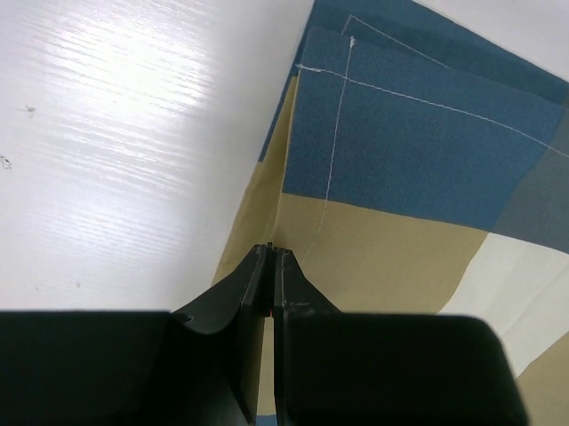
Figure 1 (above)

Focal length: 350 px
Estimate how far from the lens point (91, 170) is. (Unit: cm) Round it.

19

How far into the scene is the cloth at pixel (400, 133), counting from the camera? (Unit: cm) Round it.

20

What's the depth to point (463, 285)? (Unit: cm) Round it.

26

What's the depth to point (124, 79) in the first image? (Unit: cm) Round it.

18

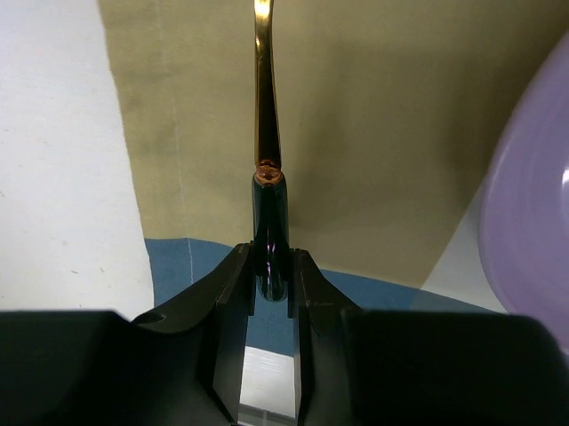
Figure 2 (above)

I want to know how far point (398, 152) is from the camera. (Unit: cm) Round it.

13

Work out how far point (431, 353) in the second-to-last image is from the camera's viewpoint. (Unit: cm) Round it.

3

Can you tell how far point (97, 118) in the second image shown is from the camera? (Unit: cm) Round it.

15

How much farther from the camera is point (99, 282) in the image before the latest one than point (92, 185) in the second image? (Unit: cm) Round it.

4

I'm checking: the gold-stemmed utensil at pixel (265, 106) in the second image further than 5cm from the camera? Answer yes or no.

yes

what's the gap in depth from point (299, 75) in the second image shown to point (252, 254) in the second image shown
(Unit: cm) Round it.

2

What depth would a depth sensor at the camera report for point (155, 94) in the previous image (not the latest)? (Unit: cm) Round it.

18

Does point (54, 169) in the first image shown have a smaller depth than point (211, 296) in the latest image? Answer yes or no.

no

